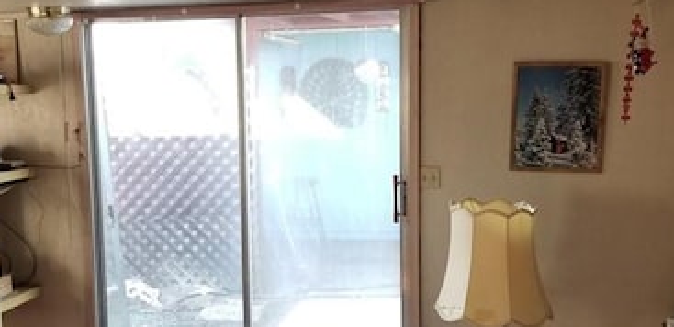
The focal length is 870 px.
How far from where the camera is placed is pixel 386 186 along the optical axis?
14.0ft

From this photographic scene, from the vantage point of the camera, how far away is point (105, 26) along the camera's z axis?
446 centimetres

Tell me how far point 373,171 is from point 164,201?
113 cm

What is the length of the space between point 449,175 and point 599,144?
68 centimetres

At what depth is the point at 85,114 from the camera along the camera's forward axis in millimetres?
4424

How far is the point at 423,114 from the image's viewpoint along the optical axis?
415cm

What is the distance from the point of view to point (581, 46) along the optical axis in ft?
13.1

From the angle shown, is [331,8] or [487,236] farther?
[331,8]

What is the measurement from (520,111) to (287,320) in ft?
5.18

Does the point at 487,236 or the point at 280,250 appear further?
the point at 280,250

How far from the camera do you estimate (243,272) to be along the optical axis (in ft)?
14.6

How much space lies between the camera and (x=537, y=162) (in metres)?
4.06

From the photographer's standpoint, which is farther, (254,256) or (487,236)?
(254,256)

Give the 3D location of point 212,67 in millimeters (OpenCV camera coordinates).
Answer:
(-636, -489, 4402)

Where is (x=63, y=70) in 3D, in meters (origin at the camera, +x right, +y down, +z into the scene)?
(-1.42, -0.48, 4.43)

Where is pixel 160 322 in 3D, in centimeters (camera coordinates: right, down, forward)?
(-96, 86, 463)

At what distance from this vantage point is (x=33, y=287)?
14.6 feet

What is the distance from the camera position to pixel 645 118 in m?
3.97

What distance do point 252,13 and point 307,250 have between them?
122 cm

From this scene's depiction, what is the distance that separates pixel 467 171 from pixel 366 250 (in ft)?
2.12

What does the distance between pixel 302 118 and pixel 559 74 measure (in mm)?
1229
